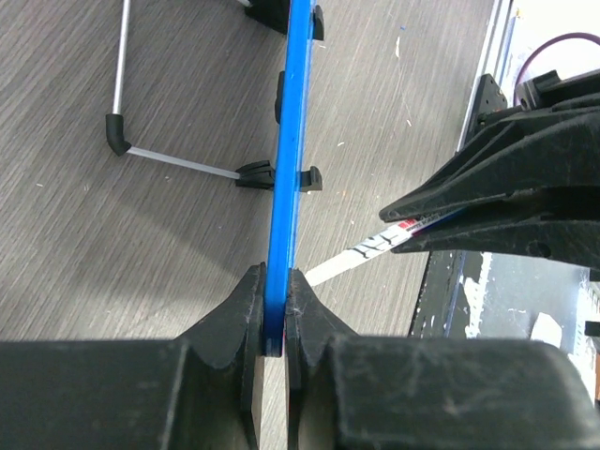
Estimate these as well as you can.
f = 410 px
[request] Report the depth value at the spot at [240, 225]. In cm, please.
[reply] Around 31.5 centimeters.
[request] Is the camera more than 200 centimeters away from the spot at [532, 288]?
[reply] no
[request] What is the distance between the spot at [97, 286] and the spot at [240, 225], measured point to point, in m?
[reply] Just about 0.113 meters.
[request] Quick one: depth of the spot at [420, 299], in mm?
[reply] I'd estimate 461 millimeters.
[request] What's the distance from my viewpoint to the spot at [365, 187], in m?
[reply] 0.416 meters, roughly.
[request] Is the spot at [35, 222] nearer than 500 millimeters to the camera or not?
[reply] yes
